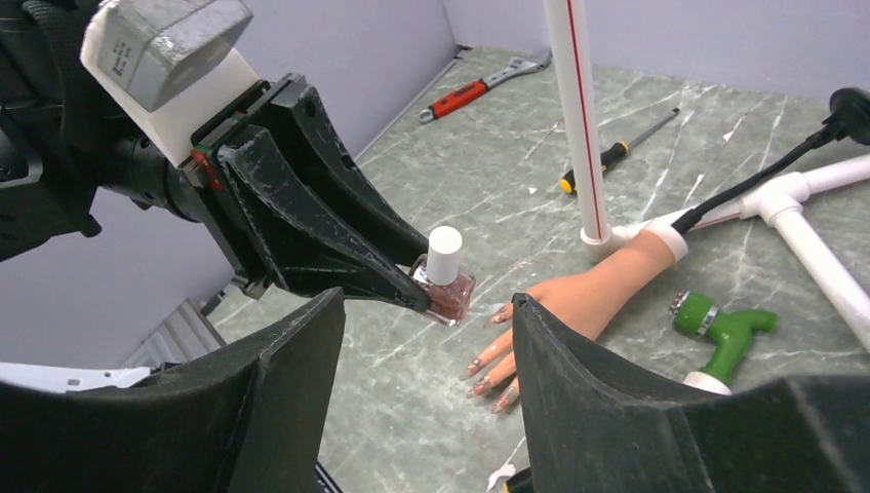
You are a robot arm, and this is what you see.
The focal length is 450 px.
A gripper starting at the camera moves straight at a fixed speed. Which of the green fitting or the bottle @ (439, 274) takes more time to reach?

the green fitting

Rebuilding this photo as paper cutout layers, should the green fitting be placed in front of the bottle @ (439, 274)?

no

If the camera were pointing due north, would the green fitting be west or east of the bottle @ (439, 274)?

east

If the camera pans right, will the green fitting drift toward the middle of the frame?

yes

